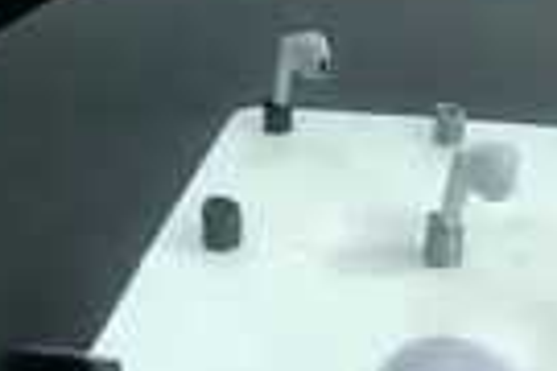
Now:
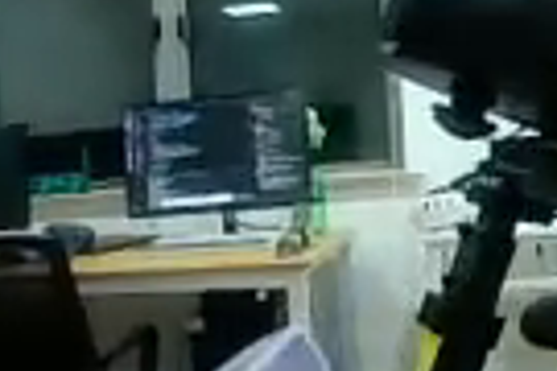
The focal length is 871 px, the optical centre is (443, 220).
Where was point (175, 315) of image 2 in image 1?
out of view
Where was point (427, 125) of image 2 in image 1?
out of view
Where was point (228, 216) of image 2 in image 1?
out of view
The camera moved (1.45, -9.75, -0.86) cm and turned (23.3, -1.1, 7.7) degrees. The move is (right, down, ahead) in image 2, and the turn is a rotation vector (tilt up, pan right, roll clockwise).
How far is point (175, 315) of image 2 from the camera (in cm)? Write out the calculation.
In image 1: out of view, so can't triangulate
Depth: about 229.4 cm
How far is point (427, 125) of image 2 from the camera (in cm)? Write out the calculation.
In image 1: out of view, so can't triangulate
Depth: about 284.8 cm
